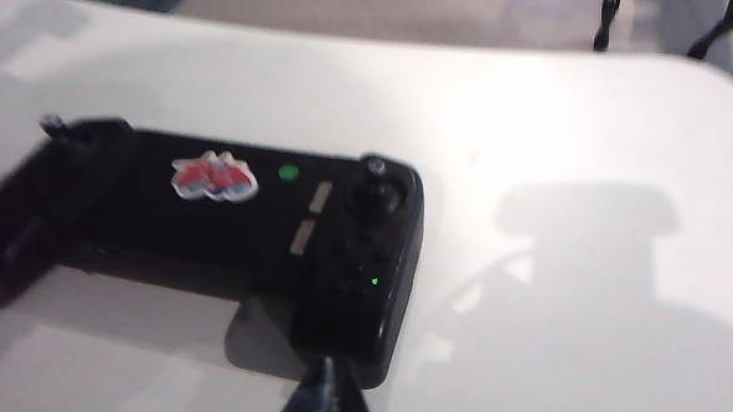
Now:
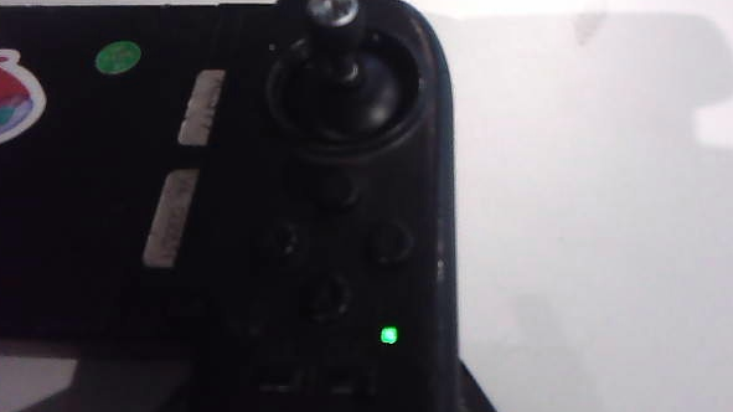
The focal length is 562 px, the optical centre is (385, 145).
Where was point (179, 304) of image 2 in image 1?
[305, 262]
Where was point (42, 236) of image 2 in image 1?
[242, 244]
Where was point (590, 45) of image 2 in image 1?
[481, 164]
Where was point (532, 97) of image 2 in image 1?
[452, 189]
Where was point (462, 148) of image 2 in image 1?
hidden
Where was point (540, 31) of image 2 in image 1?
[456, 159]
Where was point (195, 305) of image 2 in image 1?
[312, 260]
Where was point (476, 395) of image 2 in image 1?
on the gripper
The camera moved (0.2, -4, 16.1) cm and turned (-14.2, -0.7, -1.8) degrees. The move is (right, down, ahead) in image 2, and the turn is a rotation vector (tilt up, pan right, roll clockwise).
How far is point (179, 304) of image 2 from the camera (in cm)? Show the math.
In image 1: (305, 262)
Lens distortion: small
Without the rotation = (305, 262) rotated by (14.2, 0.7, 1.8) degrees = (312, 119)
Disparity in y = 119 - 304 = -185 px
Pixels from centre = 119 - 145 = -26 px
Depth = (focal length * move down - pixels from centre * move ahead) / disparity = (562 * (-4) - (-26) * 16.1) / (-185) = (-2248 - (-418.6)) / (-185) = -1829.4 / (-185) = 9.9 cm
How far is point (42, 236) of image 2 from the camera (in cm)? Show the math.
In image 1: (242, 244)
Lens distortion: small
Without the rotation = (242, 244) rotated by (14.2, 0.7, 1.8) degrees = (250, 99)
Disparity in x = 250 - 42 = 208 px
Pixels from centre = 250 - 385 = -135 px
Depth = (focal length * move right - pixels from centre * move ahead) / disparity = (562 * 0.2 - (-135) * 16.1) / 208 = (112.4 - (-2173.5)) / 208 = 2285.9 / 208 = 11.0 cm
